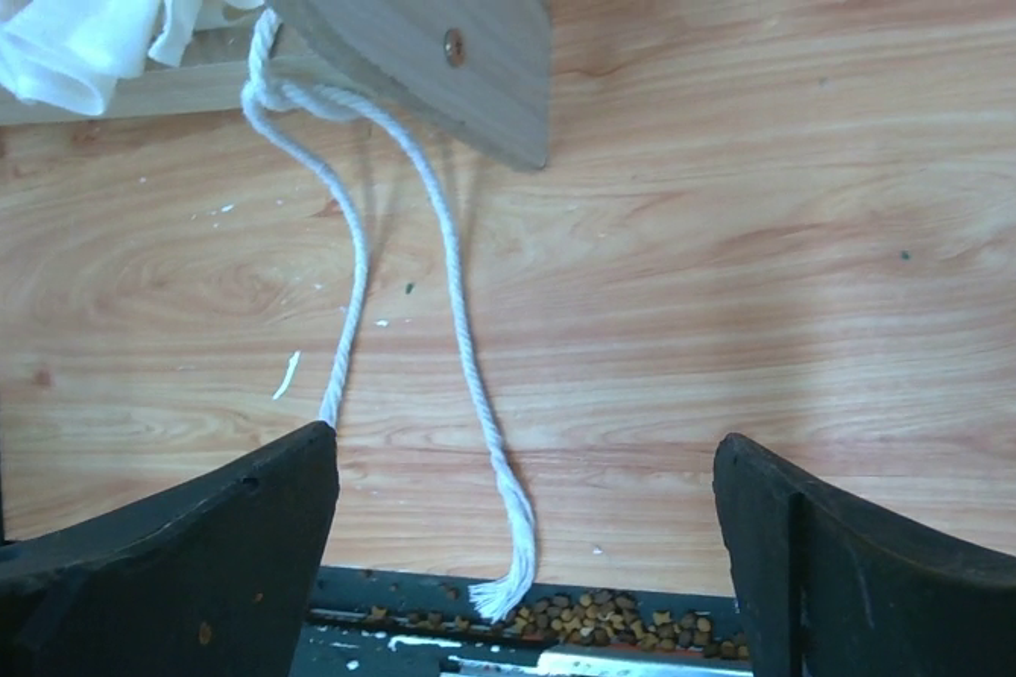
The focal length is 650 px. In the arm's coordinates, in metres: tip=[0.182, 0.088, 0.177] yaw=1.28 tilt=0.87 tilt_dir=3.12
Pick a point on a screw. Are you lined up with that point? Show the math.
Screw: at (454, 46)
Spot straight below the gripper: (650, 382)
Gap right in the image: about -0.050 m
Gap up in the image: about 0.123 m
Image right, in the arm's axes = (cos(yaw), sin(yaw)) = (cos(1.28), sin(1.28)) = (0.287, 0.958)
Image up, in the arm's axes = (-sin(yaw), cos(yaw)) = (-0.958, 0.287)
Move = gap right * image right + gap up * image up = -0.050 * (0.287, 0.958) + 0.123 * (-0.958, 0.287) = (-0.132, -0.013) m
New position = tip + move = (0.182, 0.088) + (-0.132, -0.013) = (0.050, 0.075) m
Length of the move = sqrt((-0.132)^2 + (-0.013)^2) = 0.133 m
Lined up (within 0.02 m)? 0.133 >= 0.02, so no
